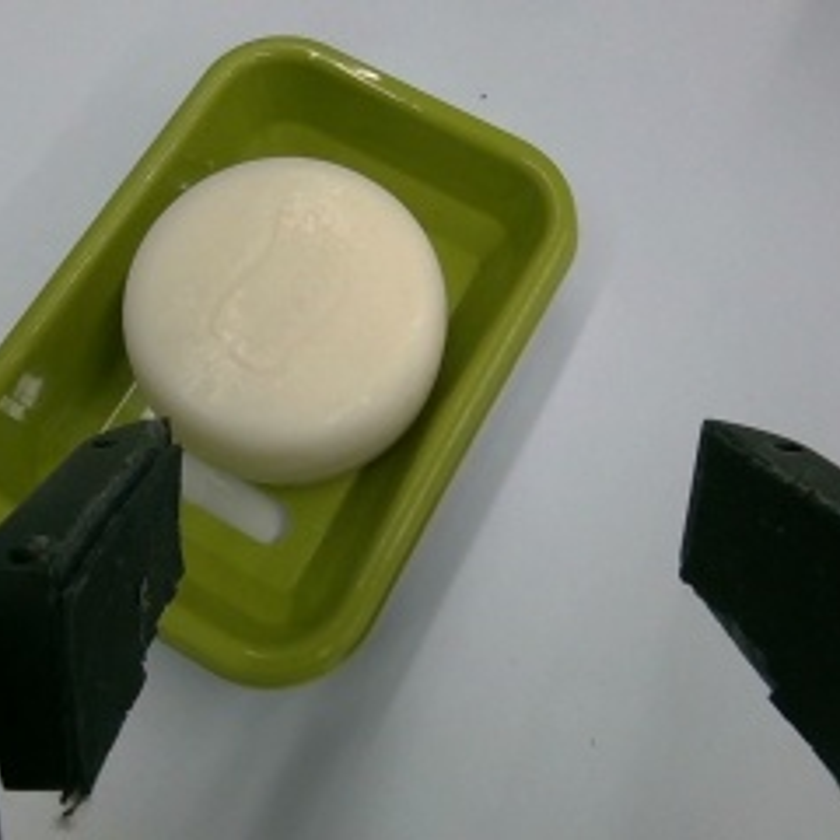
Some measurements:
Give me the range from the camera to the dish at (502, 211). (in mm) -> The depth is 184 millimetres.
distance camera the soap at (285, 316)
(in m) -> Maybe 0.149 metres.
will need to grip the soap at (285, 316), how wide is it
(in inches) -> I'd put it at 2.5 inches.
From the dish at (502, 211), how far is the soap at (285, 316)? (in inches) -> It's about 2.7 inches.
